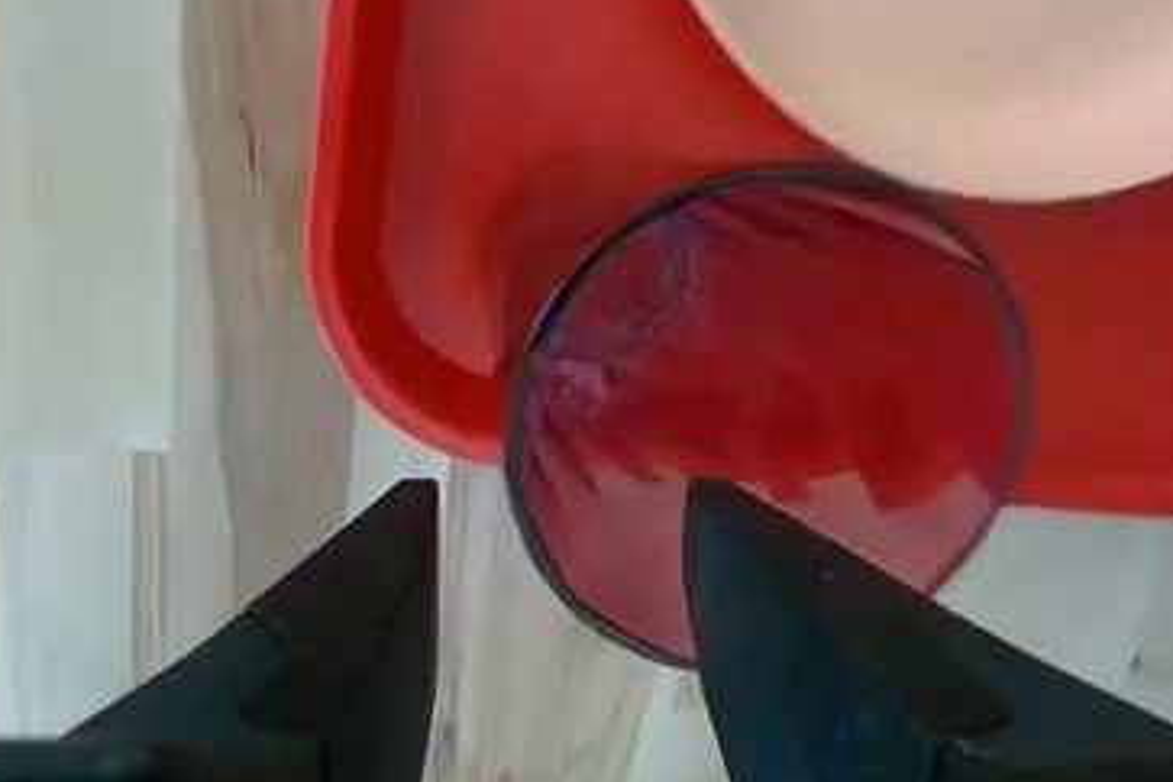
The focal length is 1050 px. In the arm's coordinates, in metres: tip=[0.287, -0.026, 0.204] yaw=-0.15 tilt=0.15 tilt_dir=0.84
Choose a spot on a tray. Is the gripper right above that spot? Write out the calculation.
Tray: at (531, 85)
Spot straight below the gripper: (457, 253)
Gap right in the image ≈ 0.022 m
Gap up in the image ≈ 0.050 m
Image right, in the arm's axes = (cos(yaw), sin(yaw)) = (cos(-0.15), sin(-0.15)) = (0.989, -0.149)
Image up, in the arm's axes = (-sin(yaw), cos(yaw)) = (0.149, 0.989)
Move = gap right · image right + gap up · image up = 0.022 · (0.989, -0.149) + 0.050 · (0.149, 0.989) = (0.029, 0.046) m
New position = tip + move = (0.287, -0.026) + (0.029, 0.046) = (0.316, 0.020) m
Distance to move = √(0.029² + 0.046²) = 0.054 m
Lined up (within 0.02 m)? 0.054 ≥ 0.02, so no
